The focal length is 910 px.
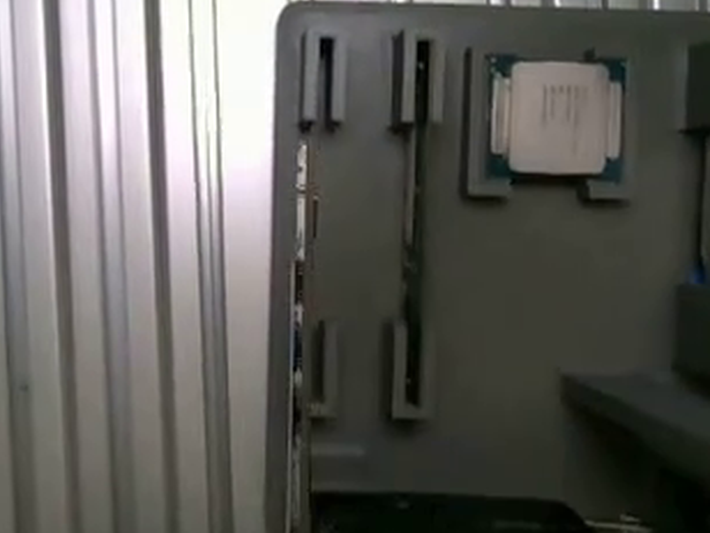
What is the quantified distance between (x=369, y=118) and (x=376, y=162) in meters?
0.017

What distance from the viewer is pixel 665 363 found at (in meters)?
0.382

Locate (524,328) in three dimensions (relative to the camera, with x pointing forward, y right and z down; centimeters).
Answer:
(37.3, 6.6, 2.5)

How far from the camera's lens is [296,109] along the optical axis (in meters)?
0.356

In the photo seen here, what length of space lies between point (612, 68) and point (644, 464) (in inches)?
6.22

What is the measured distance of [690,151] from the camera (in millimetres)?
380

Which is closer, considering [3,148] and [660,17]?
[3,148]

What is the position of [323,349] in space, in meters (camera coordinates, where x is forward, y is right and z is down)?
(0.347, -0.013, 0.032)

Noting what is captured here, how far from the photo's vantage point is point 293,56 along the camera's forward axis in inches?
14.02

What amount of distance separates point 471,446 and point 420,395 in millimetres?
42

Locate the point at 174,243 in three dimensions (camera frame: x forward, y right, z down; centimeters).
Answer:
(35.9, -7.3, -0.9)

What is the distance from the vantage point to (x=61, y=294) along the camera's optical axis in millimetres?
356

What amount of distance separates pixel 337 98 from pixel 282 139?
0.112 ft

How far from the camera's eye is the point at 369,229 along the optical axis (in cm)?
36.2

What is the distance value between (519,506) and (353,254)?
112mm

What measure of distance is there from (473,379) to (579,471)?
5.7 cm

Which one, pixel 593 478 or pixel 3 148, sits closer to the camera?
pixel 3 148

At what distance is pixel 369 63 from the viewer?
1.179 feet

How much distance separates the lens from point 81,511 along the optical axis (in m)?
0.359

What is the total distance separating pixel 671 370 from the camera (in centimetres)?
38.3

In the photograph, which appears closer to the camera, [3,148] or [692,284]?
[3,148]
